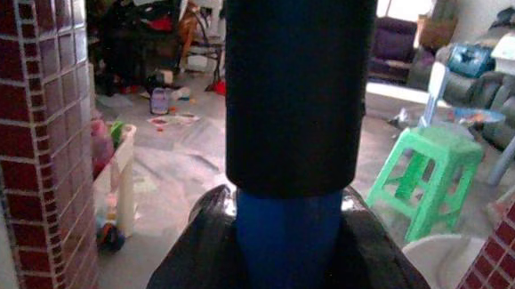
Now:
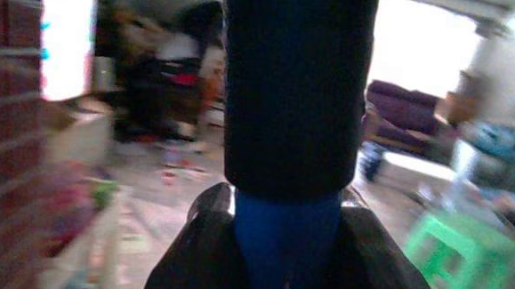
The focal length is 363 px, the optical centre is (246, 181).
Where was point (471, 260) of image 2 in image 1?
[444, 166]
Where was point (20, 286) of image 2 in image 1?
[80, 197]
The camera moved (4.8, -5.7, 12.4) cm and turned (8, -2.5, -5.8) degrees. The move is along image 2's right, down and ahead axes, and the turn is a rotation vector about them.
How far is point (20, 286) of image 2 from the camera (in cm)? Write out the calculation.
In image 1: (80, 197)
Lens distortion: small
Without the rotation = (80, 197) rotated by (-8, 2.5, 5.8) degrees = (94, 231)
Shift in x = 94 − 20 = 74 px
Pixels from centre = 94 − 246 = -152 px
Depth = (focal length × move right − pixels from centre × move ahead) / shift = (363 × 4.8 − (-152) × 12.4) / 74 = (1742.4 − (-1884.8)) / 74 = 3627.2 / 74 = 49.0 cm
